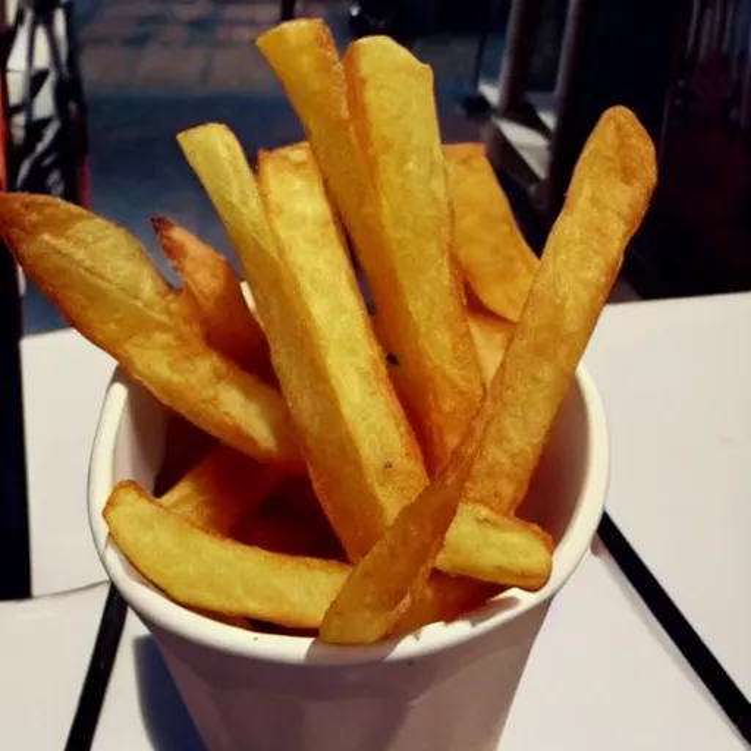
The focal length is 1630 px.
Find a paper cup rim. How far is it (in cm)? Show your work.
Position in the image: (313, 647)
Edge pixels: (106, 568), (585, 550)
Apparent size = sqrt((585 - 106)^2 + (568 - 550)^2) = 479 px
Actual size: about 7.8 cm
Distance from the camera = focal length * actual size / apparent size = 1630 * 7.8 / 479 = 26.5 cm
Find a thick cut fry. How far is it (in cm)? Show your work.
Position in the image: (515, 380)
Edge pixels: (365, 640), (647, 138)
Apparent size = sqrt((647 - 365)^2 + (640 - 138)^2) = 576 px
Actual size: about 9.8 cm
Distance from the camera = focal length * actual size / apparent size = 1630 * 9.8 / 576 = 27.7 cm
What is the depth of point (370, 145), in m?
0.293
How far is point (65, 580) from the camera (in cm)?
36.8
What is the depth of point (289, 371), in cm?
27.4
